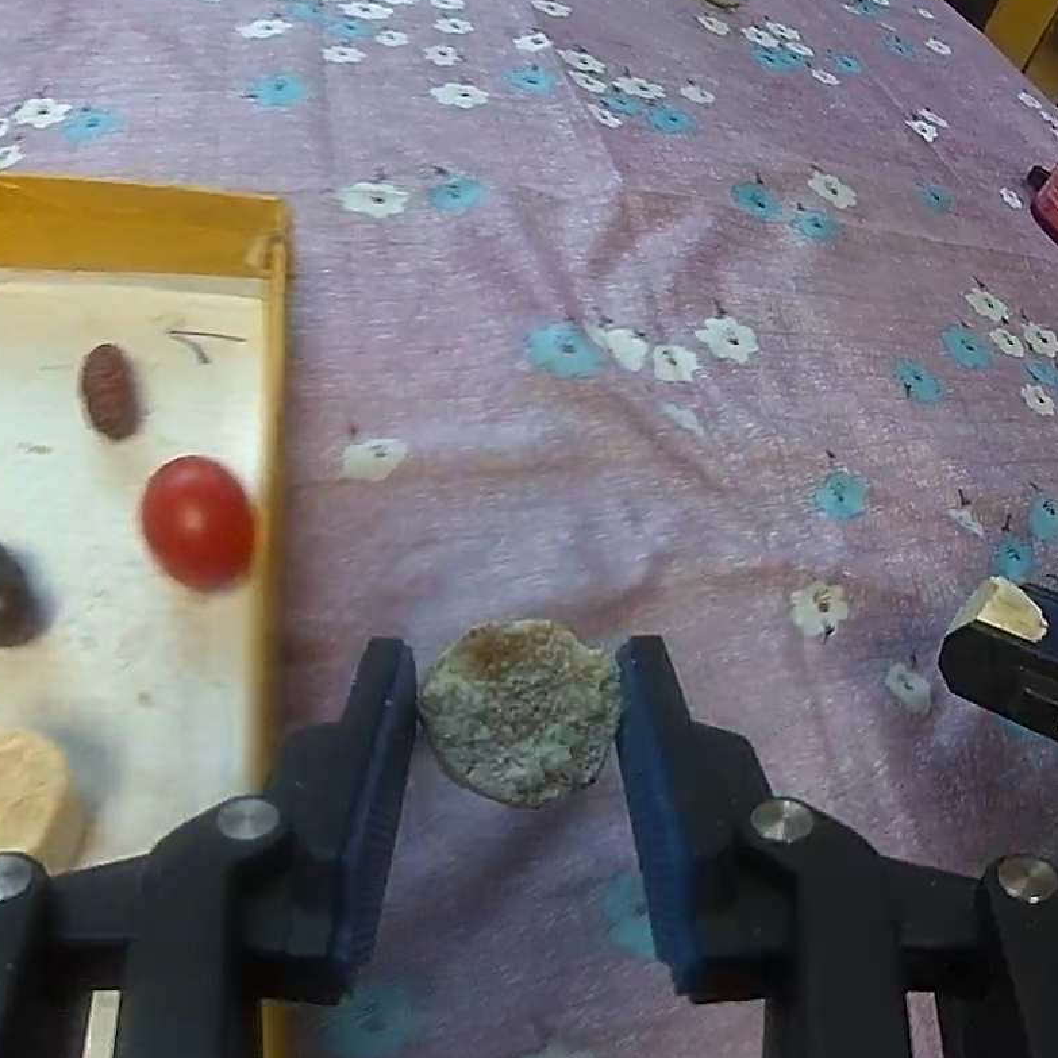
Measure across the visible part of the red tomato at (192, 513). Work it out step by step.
True size: about 3.4 cm
Edge pixels: (165, 465), (235, 586)
Size in the image = sqrt((235 - 165)^2 + (586 - 465)^2) = 140 px
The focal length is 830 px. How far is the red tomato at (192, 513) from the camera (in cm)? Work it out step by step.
Distance = focal length * true size / size in the image = 830 * 3.4 / 140 = 20.2 cm
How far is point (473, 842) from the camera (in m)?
0.179
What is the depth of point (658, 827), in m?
0.082
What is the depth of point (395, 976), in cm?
15.7
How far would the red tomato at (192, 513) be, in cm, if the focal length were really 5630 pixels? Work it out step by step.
Distance = focal length * true size / size in the image = 5630 * 3.4 / 140 = 136.7 cm
